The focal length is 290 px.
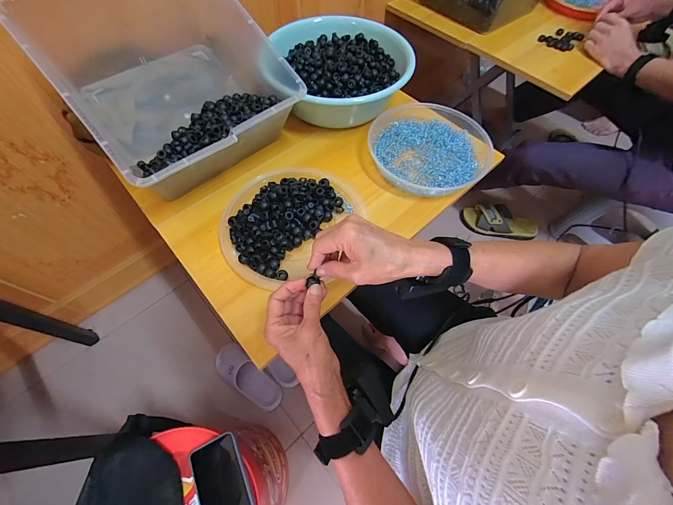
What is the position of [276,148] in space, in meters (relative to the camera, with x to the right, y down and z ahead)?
(-0.121, -0.208, 0.586)

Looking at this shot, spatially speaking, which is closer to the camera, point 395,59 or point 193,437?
point 193,437

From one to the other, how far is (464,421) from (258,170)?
48.6cm

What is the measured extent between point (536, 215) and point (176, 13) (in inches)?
50.16

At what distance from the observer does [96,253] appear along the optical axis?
779mm

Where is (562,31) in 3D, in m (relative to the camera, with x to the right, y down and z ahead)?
(0.614, -0.602, 0.795)

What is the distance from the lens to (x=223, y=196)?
52.1 cm

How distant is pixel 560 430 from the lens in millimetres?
168

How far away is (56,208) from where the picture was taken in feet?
2.091

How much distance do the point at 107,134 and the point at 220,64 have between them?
0.841ft

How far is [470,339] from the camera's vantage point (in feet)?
1.272

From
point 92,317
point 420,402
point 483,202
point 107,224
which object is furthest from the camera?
point 483,202

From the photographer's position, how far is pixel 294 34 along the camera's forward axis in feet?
2.064

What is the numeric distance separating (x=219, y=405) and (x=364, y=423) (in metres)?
0.643

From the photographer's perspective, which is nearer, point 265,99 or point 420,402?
point 420,402

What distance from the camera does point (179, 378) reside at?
2.767 ft

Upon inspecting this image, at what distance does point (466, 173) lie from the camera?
53.7 centimetres

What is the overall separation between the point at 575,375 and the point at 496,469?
0.075m

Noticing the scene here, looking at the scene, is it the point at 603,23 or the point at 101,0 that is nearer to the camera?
the point at 101,0

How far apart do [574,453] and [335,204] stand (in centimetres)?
41.8

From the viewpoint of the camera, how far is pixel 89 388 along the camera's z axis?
0.818 metres

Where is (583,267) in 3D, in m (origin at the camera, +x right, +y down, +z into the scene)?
(0.260, 0.016, 0.308)

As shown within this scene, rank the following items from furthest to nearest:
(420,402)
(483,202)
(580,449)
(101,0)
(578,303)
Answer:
(483,202) → (101,0) → (420,402) → (578,303) → (580,449)
